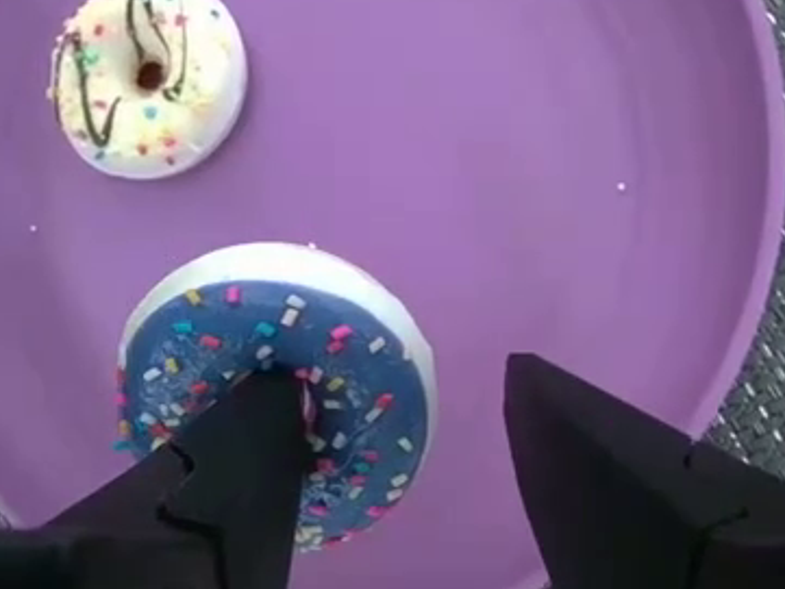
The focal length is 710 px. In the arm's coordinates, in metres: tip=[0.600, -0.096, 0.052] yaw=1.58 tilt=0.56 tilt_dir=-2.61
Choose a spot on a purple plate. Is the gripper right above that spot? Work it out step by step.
Purple plate: at (512, 133)
Going straight down, the gripper lands at: (404, 379)
Gap right in the image ≈ 0.015 m
Gap up in the image ≈ 0.050 m
Image right, in the arm's axes = (cos(yaw), sin(yaw)) = (cos(1.58), sin(1.58)) = (-0.009, 1.000)
Image up, in the arm's axes = (-sin(yaw), cos(yaw)) = (-1.000, -0.009)
Move = gap right · image right + gap up · image up = 0.015 · (-0.009, 1.000) + 0.050 · (-1.000, -0.009) = (-0.050, 0.015) m
Target = tip + move = (0.600, -0.096) + (-0.050, 0.015) = (0.550, -0.081) m
Distance to move = √((-0.050)² + 0.015²) = 0.052 m
Lined up (within 0.02 m)? 0.052 ≥ 0.02, so no
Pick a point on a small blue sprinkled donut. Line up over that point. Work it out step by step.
Small blue sprinkled donut: at (270, 307)
Going straight down, the gripper lands at: (404, 379)
Gap right in the image ≈ -0.011 m
Gap up in the image ≈ 0.010 m
Image right, in the arm's axes = (cos(yaw), sin(yaw)) = (cos(1.58), sin(1.58)) = (-0.009, 1.000)
Image up, in the arm's axes = (-sin(yaw), cos(yaw)) = (-1.000, -0.009)
Move = gap right · image right + gap up · image up = -0.011 · (-0.009, 1.000) + 0.010 · (-1.000, -0.009) = (-0.010, -0.011) m
Target = tip + move = (0.600, -0.096) + (-0.010, -0.011) = (0.590, -0.107) m
Distance to move = √((-0.010)² + (-0.011)²) = 0.015 m
Lined up before the move (within 0.02 m)? 0.015 < 0.02, so yes
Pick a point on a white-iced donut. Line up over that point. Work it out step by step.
White-iced donut: at (148, 61)
Going straight down, the gripper lands at: (404, 379)
Gap right in the image ≈ -0.064 m
Gap up in the image ≈ 0.070 m
Image right, in the arm's axes = (cos(yaw), sin(yaw)) = (cos(1.58), sin(1.58)) = (-0.009, 1.000)
Image up, in the arm's axes = (-sin(yaw), cos(yaw)) = (-1.000, -0.009)
Move = gap right · image right + gap up · image up = -0.064 · (-0.009, 1.000) + 0.070 · (-1.000, -0.009) = (-0.069, -0.065) m
Target = tip + move = (0.600, -0.096) + (-0.069, -0.065) = (0.531, -0.161) m
Distance to move = √((-0.069)² + (-0.065)²) = 0.095 m
Lined up before the move (within 0.02 m)? 0.095 ≥ 0.02, so no
